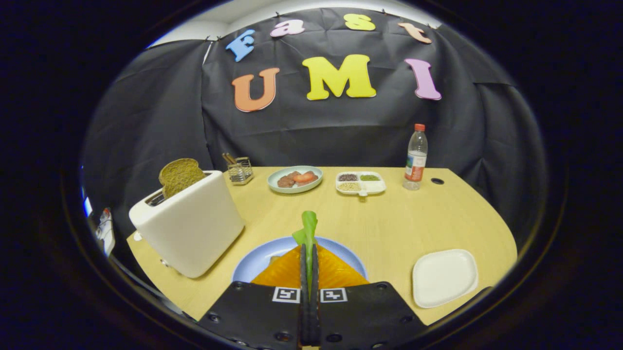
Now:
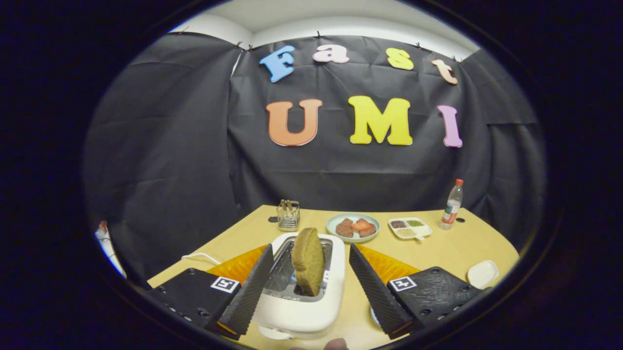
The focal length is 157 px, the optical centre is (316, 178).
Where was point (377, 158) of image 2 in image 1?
[337, 112]
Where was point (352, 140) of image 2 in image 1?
[309, 97]
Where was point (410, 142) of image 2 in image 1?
[373, 93]
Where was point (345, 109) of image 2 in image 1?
[300, 71]
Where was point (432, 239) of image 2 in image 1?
[384, 198]
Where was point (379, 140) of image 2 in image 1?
[337, 94]
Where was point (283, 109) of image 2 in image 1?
[246, 81]
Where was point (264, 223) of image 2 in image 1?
[226, 180]
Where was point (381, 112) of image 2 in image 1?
[337, 68]
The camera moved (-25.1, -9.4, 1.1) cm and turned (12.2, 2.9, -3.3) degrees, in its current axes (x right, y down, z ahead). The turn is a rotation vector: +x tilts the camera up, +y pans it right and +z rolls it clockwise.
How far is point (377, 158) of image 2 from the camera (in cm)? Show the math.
Same point in image 1: (337, 112)
Lens distortion: too large to triangulate
Depth ~ 79.1 cm
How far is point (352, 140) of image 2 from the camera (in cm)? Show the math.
Same point in image 1: (309, 97)
Lens distortion: too large to triangulate
Depth ~ 80.3 cm
